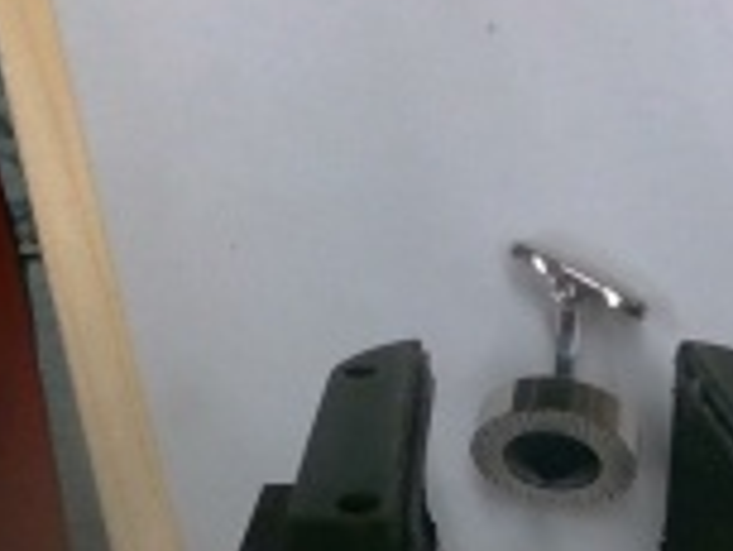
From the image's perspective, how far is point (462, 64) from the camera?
13.1 centimetres

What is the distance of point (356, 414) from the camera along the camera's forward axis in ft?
0.288

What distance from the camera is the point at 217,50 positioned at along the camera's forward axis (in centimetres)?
14.0

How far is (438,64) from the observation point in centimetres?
13.2

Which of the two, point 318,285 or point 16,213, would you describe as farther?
point 16,213

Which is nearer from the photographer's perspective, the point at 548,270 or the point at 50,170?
the point at 548,270

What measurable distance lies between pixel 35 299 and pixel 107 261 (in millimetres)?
126

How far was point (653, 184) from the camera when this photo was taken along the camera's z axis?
0.123 m

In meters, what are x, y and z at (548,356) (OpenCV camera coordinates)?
(0.022, 0.010, 0.122)

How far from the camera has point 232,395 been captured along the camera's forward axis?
0.431ft

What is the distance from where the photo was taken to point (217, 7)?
0.461ft

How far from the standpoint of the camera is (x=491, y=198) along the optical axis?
0.127 metres

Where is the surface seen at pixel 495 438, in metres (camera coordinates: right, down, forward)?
(0.012, 0.015, 0.096)

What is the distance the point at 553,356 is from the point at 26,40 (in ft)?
0.270

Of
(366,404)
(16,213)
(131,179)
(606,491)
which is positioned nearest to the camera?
(366,404)

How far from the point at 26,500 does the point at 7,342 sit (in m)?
0.037

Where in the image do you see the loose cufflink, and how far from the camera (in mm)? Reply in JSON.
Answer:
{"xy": [558, 419], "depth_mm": 94}

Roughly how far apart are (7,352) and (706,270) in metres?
0.180
